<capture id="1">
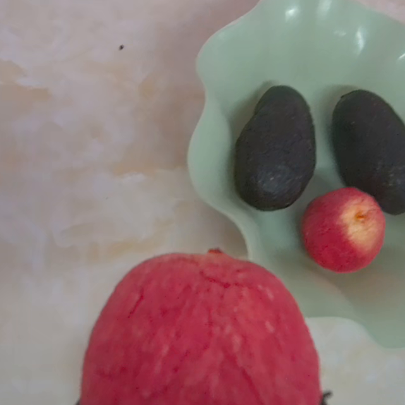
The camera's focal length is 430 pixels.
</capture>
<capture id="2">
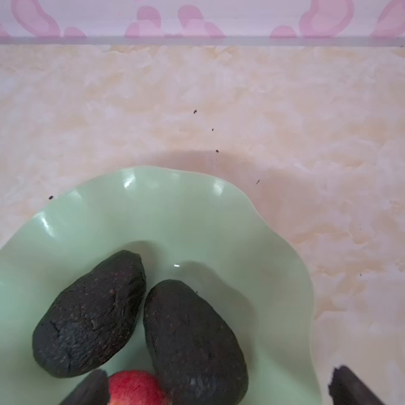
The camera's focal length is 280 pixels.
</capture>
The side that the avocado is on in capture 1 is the right.
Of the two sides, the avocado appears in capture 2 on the left.
